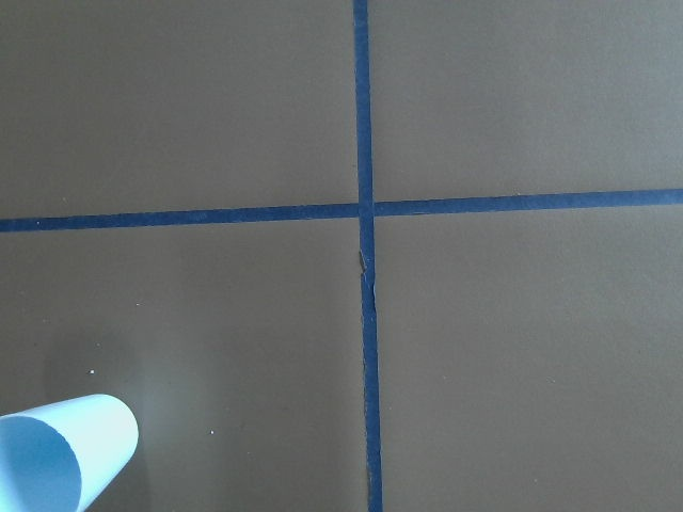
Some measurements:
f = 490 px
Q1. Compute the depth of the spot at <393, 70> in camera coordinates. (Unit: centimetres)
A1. Maybe 34.5 centimetres.

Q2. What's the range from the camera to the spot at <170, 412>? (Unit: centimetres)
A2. 36.0 centimetres or so.

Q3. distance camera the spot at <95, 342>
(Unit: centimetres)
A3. About 36.5 centimetres.

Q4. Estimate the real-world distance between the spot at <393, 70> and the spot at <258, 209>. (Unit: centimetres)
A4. Just about 13.6 centimetres.

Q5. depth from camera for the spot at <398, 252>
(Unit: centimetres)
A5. Its depth is about 34.5 centimetres.

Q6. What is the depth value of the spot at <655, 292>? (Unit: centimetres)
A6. Around 33.0 centimetres.

